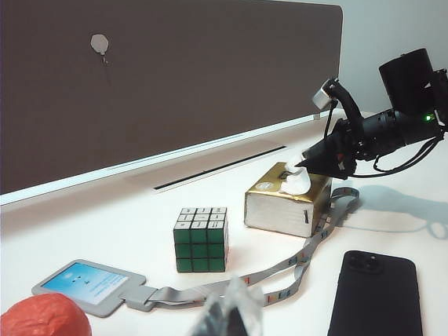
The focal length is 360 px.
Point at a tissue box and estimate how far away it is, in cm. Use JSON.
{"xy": [271, 210], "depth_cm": 49.1}
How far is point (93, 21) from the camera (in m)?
0.615
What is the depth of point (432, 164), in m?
0.755
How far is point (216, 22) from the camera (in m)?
0.793
